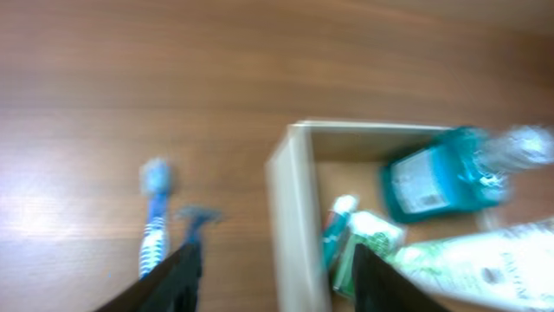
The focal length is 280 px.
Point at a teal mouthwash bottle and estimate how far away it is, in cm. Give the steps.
Location: (448, 178)
Edges: (461, 127), (476, 209)
Span in pixels = sqrt((476 - 461)^2 + (209 - 127)^2) = 83 px
Physical span ≈ 7.3 cm
Depth = focal length * physical span / span in pixels = 280 * 7.3 / 83 = 24.6 cm
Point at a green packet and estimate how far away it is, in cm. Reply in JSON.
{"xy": [374, 232], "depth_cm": 30.5}
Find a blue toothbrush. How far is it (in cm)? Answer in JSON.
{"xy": [157, 170], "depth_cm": 29.7}
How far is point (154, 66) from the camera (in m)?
0.346
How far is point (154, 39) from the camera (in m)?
0.359
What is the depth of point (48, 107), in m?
0.299
